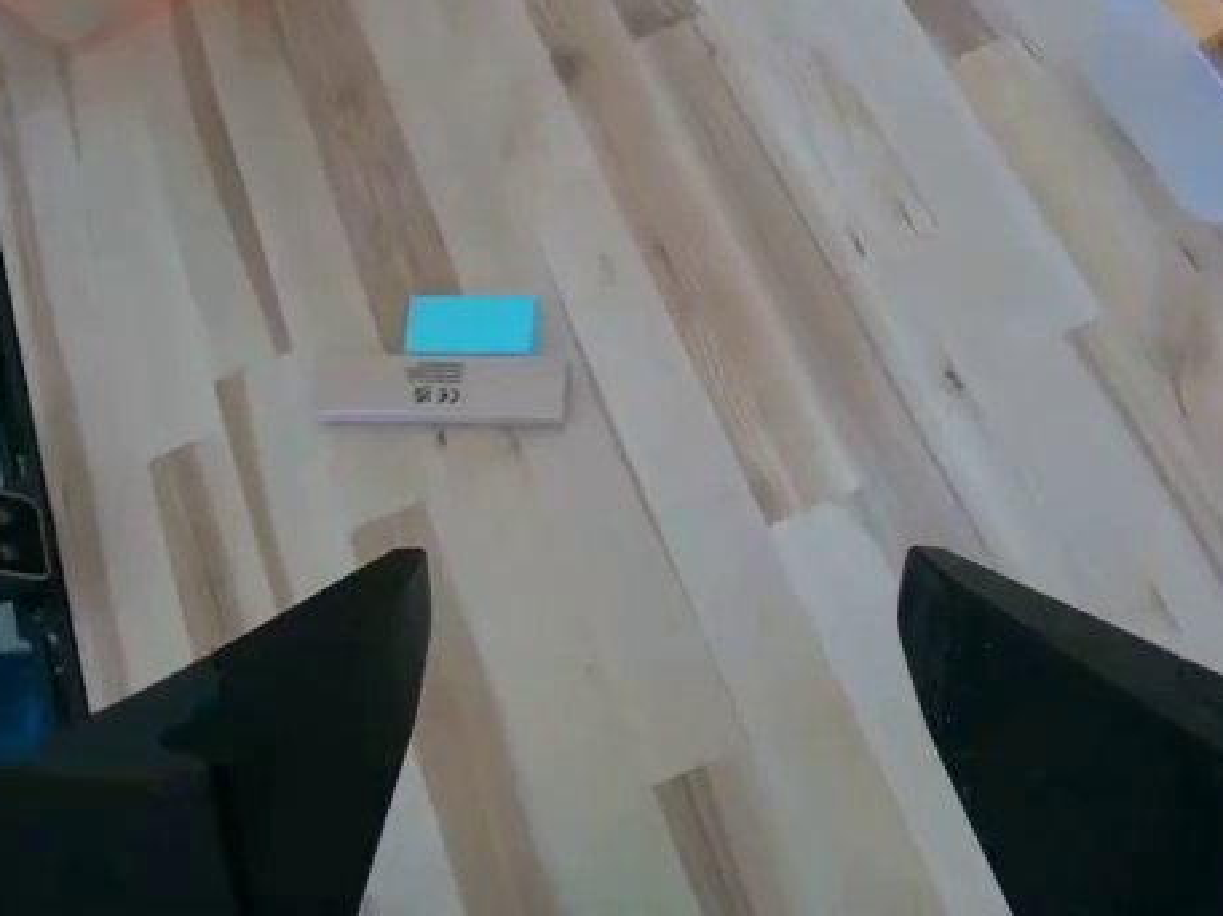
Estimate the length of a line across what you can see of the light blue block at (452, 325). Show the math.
Real size ≈ 6.1 cm
Opposite edges: (408, 325), (533, 325)
Size in the image = 533 − 408 = 125 px
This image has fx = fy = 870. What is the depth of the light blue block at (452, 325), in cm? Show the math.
Distance from the camera = focal length × real size ÷ size in the image = 870 × 6.1 ÷ 125 = 42.5 cm
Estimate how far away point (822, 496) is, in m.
0.379
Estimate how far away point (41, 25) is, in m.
0.498
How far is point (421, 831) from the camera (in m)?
0.364
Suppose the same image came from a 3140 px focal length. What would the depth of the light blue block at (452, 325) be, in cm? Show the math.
Distance from the camera = focal length × real size ÷ size in the image = 3140 × 6.1 ÷ 125 = 153.2 cm
